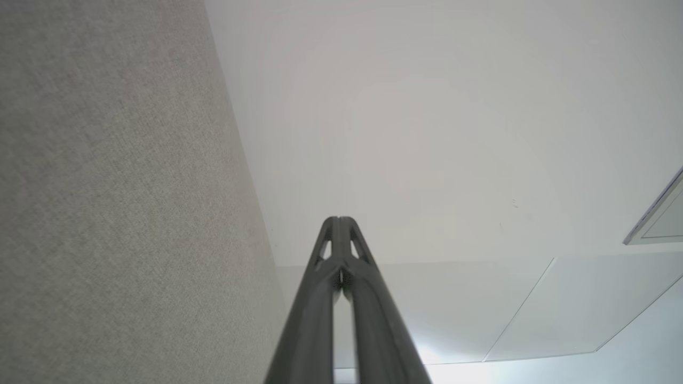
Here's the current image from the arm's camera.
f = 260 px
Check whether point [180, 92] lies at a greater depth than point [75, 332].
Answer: yes
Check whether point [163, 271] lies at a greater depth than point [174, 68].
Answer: no
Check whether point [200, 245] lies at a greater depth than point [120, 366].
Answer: yes
